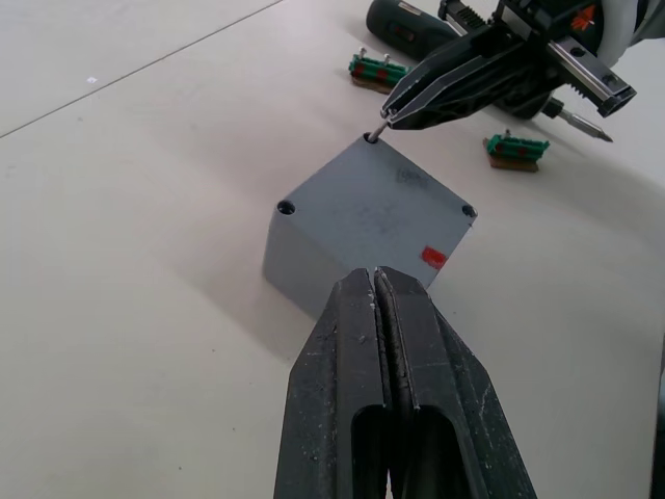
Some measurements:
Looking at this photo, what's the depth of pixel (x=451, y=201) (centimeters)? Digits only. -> 20.2
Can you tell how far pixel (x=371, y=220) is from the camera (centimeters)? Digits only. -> 18.3
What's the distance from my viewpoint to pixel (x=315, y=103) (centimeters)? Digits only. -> 30.4
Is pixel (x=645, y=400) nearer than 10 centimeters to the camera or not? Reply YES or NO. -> NO
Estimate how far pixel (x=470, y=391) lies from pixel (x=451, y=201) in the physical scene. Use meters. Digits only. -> 0.152
